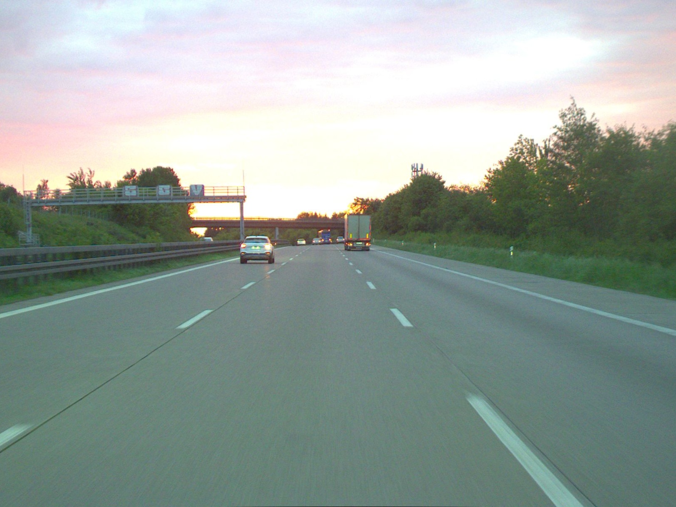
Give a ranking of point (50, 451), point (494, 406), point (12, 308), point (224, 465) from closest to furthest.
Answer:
point (224, 465), point (50, 451), point (494, 406), point (12, 308)

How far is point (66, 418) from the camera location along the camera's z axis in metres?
12.0

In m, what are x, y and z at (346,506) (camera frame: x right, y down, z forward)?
(0.05, 1.42, 8.16)

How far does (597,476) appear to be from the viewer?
364 inches

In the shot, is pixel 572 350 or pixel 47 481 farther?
pixel 572 350

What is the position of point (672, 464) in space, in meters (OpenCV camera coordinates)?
(2.25, 1.41, 9.74)

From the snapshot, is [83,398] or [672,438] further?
[83,398]

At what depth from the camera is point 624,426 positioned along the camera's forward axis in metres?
11.8

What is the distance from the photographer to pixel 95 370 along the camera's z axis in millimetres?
16176

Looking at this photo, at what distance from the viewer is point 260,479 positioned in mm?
9011

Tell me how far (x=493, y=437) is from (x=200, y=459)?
7.79ft

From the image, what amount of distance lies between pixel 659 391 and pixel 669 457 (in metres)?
4.43

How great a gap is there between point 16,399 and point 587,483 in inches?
253

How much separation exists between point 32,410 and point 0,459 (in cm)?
278

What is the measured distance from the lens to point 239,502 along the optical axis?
820cm

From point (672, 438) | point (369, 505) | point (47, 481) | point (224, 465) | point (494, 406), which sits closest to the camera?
point (369, 505)

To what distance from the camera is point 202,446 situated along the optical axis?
34.1ft

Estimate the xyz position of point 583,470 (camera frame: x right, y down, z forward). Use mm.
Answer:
(1606, 1409, 9471)

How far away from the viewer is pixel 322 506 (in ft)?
26.8

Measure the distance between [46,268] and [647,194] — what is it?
138 feet

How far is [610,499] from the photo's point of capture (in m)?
8.45

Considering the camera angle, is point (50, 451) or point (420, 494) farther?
point (50, 451)

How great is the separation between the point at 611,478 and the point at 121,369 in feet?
27.5
